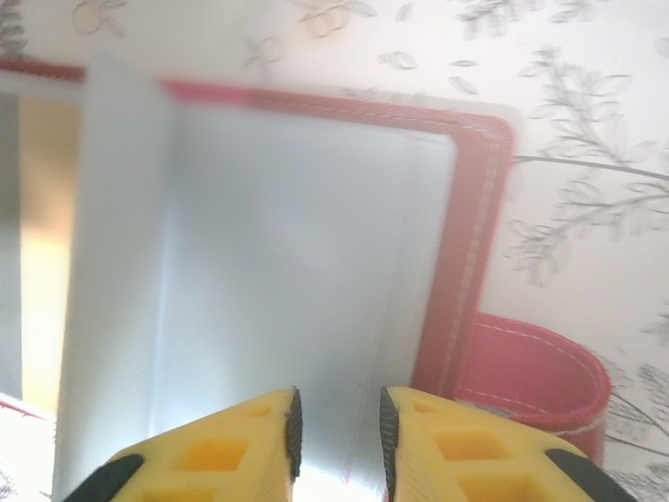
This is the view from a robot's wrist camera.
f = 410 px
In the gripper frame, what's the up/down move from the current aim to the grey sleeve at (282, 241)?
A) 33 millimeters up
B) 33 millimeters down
A) 33 millimeters up

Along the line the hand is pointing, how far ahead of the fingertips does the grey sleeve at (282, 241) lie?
18 millimeters.

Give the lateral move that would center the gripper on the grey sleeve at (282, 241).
14 millimeters to the left.

